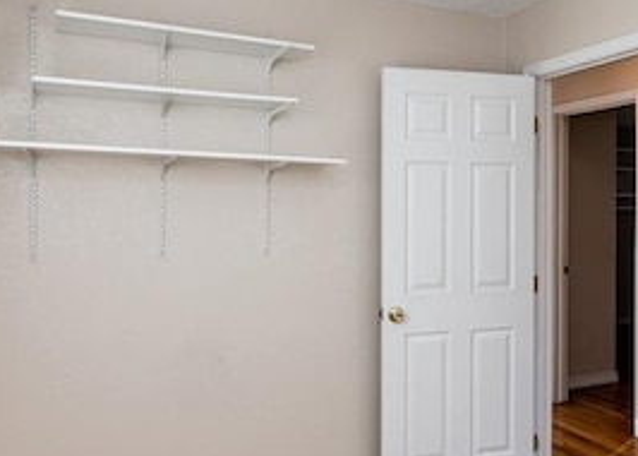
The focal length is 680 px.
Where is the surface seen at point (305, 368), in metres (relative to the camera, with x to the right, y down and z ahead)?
(-0.04, 0.63, 3.05)

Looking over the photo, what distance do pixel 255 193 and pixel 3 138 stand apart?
93 centimetres

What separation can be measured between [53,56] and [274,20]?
0.89 metres

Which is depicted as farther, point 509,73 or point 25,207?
point 509,73

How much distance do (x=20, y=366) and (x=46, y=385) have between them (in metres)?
0.12

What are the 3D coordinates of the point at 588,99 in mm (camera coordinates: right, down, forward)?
(1801, -845, 4335)

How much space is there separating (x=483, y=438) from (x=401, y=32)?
198 cm

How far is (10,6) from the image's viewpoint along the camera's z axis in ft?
8.72

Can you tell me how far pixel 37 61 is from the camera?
8.80 ft

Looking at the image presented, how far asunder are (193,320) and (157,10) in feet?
4.09

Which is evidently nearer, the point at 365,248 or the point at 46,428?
the point at 46,428

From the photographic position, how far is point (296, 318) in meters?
3.04

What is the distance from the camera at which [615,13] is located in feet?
8.90

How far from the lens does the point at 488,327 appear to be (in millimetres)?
3152

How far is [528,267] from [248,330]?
136 centimetres

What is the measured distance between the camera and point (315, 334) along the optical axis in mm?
3069

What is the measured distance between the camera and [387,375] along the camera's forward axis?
3039 millimetres

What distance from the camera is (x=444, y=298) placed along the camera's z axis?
10.2 ft

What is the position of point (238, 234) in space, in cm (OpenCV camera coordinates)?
(-32, 3, 294)

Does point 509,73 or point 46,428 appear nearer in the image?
point 46,428

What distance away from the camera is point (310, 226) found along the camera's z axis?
308 cm
